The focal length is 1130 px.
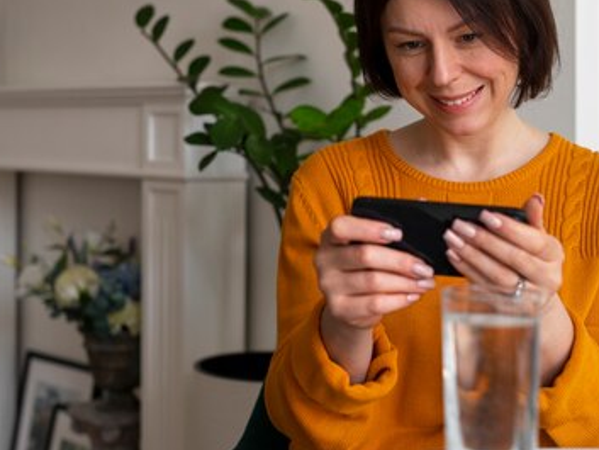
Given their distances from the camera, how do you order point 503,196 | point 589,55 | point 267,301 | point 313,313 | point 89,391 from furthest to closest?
point 89,391 → point 267,301 → point 589,55 → point 503,196 → point 313,313

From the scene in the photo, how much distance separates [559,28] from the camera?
2046mm

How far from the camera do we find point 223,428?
2.34 metres

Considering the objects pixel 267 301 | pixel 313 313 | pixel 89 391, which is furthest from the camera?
pixel 89 391

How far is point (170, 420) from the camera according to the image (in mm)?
2616

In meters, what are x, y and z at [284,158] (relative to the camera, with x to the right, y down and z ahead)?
(-0.03, -0.13, 2.26)

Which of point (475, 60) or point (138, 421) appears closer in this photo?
point (475, 60)

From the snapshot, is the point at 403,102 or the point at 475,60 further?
the point at 403,102

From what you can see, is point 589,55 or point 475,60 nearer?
point 475,60

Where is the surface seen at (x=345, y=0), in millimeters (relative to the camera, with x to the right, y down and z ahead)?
(98, -477, 2429)

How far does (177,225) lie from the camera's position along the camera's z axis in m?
2.60

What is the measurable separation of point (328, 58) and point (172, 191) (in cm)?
48

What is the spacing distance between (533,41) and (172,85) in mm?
1336

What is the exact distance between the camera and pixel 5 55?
343 cm

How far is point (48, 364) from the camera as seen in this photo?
3337 millimetres

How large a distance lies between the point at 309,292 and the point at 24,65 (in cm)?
221

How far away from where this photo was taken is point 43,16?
3.28 m

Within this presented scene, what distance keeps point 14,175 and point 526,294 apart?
9.39ft

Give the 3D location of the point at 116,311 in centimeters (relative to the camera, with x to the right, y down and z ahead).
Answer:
(-45, 21, 275)

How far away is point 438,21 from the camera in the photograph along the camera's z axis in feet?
4.39

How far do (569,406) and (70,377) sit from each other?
231 centimetres

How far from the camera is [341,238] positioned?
102 centimetres

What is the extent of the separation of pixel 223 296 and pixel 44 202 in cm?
99
